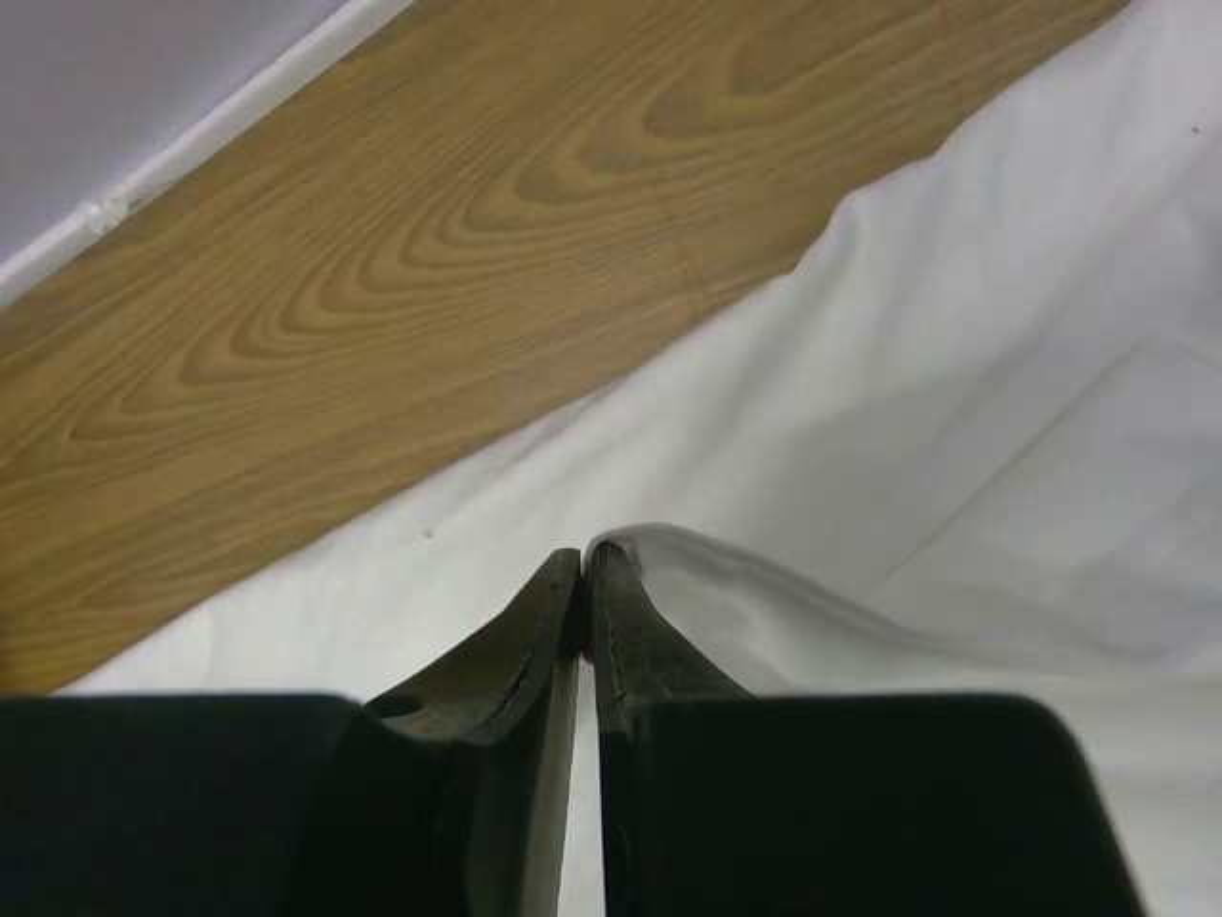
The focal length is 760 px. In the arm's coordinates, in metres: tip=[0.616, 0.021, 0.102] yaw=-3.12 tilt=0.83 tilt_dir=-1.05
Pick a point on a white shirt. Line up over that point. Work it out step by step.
White shirt: at (917, 440)
Where the gripper would land: (694, 505)
Offset right in the picture ≈ 0.053 m
Offset up in the picture ≈ 0.020 m
Picture right, in the arm's axes = (cos(yaw), sin(yaw)) = (cos(-3.12), sin(-3.12)) = (-1.000, -0.022)
Picture up, in the arm's axes = (-sin(yaw), cos(yaw)) = (0.022, -1.000)
Move = offset right * picture right + offset up * picture up = 0.053 * (-1.000, -0.022) + 0.020 * (0.022, -1.000) = (-0.053, -0.021) m
Goal = tip + move = (0.616, 0.021) + (-0.053, -0.021) = (0.563, 0.000) m
Length of the move = sqrt((-0.053)^2 + (-0.021)^2) = 0.057 m
Already lined up (within 0.02 m)? 0.057 >= 0.02, so no
